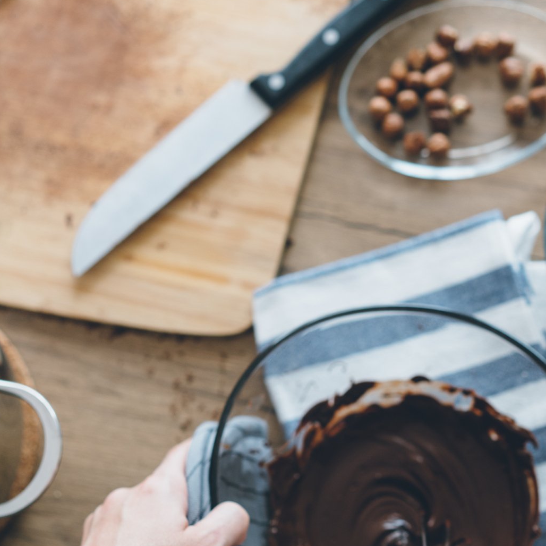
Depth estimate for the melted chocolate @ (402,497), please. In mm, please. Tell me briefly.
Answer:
Around 534 millimetres.
